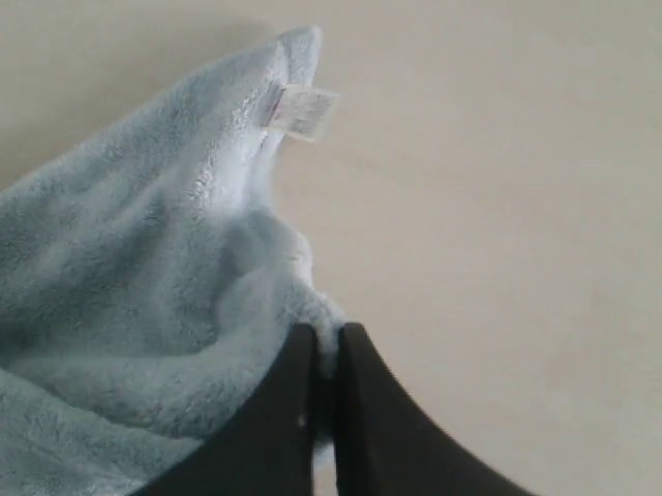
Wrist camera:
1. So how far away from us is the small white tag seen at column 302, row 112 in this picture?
33.3 centimetres.
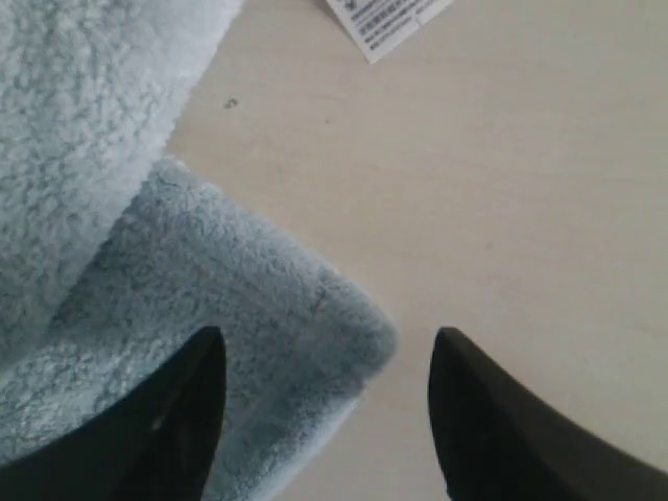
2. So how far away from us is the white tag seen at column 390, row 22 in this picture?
12.3 centimetres.
